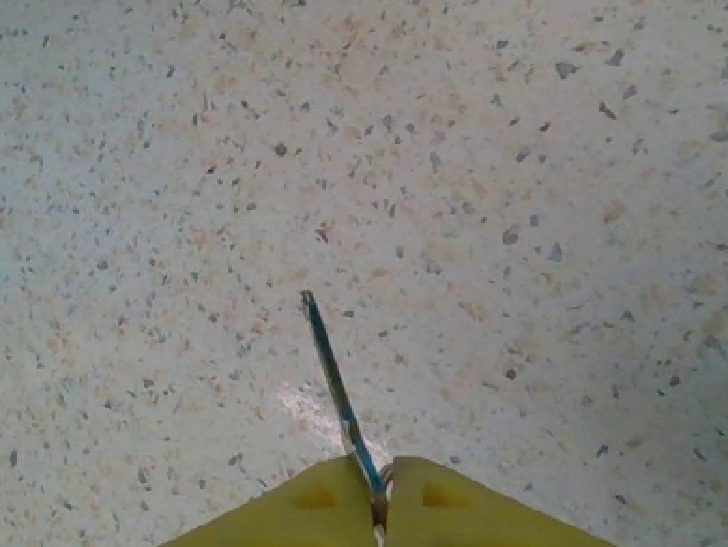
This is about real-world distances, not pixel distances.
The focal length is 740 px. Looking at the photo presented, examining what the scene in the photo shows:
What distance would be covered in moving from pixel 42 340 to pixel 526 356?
0.154 m

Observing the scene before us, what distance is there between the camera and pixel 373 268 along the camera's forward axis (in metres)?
0.165

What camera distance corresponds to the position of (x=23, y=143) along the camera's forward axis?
0.767 feet

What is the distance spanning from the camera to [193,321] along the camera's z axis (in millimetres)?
193

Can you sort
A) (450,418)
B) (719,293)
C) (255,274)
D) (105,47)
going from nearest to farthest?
(719,293) < (450,418) < (255,274) < (105,47)

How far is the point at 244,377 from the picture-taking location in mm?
184

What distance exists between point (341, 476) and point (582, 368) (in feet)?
0.228

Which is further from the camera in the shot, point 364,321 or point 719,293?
point 364,321

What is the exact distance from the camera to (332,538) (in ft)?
0.240

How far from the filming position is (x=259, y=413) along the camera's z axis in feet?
0.596

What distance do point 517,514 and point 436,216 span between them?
0.087m

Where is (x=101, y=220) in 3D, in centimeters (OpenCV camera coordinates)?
(-7.6, -1.6, 21.3)

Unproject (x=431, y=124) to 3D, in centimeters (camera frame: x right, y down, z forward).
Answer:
(1.5, -3.2, 15.7)

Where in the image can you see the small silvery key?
(334, 381)

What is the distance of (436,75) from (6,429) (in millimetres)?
178

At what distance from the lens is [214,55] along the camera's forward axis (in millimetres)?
190

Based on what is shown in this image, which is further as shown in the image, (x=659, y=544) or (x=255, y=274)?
(x=255, y=274)

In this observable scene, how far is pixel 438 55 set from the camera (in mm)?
156
